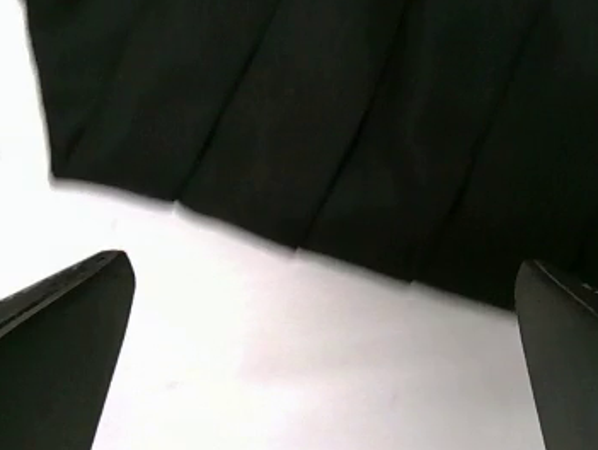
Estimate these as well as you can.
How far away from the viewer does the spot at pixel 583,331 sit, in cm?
10.6 cm
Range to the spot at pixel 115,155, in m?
0.279 m
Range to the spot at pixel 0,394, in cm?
10.0 cm
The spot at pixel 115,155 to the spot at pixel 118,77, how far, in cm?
3.2 cm
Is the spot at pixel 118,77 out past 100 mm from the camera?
yes
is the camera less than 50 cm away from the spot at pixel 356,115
yes
